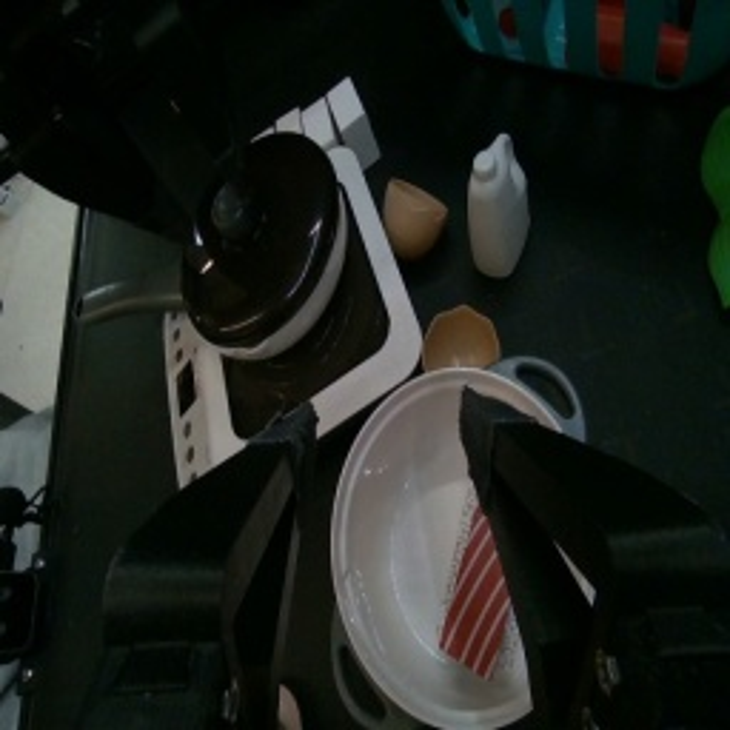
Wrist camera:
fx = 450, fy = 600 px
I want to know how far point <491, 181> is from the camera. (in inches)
9.5 inches.
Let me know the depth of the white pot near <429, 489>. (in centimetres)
25.4 centimetres.
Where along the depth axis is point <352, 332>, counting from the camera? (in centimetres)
27.8 centimetres.
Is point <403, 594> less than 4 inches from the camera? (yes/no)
No.
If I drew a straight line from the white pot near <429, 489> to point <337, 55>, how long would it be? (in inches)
13.1 inches.
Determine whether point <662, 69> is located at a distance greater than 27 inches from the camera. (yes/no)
No.
